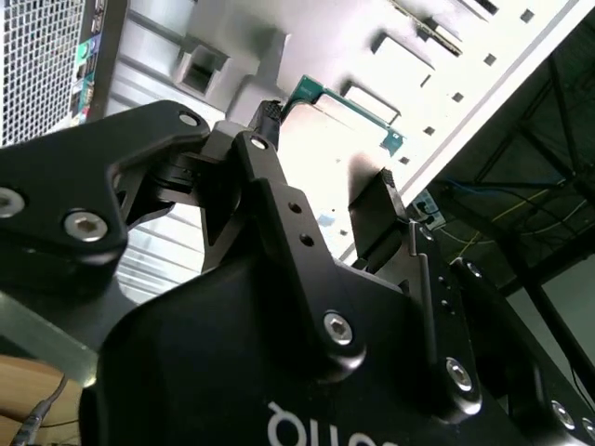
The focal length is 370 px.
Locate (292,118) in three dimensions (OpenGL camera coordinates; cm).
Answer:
(-0.1, 3.8, -13.5)

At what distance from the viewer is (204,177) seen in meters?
0.11

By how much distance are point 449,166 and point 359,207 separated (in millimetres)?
1288

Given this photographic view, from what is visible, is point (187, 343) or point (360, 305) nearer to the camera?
point (187, 343)

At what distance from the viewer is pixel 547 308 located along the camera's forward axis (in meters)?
1.18

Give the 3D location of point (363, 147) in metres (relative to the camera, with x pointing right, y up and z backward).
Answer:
(0.026, 0.029, -0.144)

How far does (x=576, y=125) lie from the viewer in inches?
48.13

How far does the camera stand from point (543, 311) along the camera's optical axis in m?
1.19

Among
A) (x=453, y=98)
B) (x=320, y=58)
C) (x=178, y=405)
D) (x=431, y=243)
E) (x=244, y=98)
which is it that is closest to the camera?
(x=178, y=405)

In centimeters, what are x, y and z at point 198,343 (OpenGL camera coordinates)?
(-1.6, -2.0, -6.1)

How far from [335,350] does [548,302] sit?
142.2 centimetres

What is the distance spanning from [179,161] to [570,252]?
1.39 meters

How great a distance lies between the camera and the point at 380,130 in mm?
140

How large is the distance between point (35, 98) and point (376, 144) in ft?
0.76

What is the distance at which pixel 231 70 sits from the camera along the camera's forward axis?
0.33 metres

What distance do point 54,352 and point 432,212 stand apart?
1508 mm

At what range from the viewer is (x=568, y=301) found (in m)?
1.16

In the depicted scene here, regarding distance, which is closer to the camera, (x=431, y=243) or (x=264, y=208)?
(x=264, y=208)

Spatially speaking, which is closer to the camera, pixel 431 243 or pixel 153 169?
pixel 153 169

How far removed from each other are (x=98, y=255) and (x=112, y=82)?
0.34m

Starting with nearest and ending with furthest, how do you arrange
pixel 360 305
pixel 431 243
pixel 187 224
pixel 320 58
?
pixel 360 305 → pixel 431 243 → pixel 320 58 → pixel 187 224

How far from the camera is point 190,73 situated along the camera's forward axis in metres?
0.31

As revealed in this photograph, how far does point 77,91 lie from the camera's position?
0.991ft
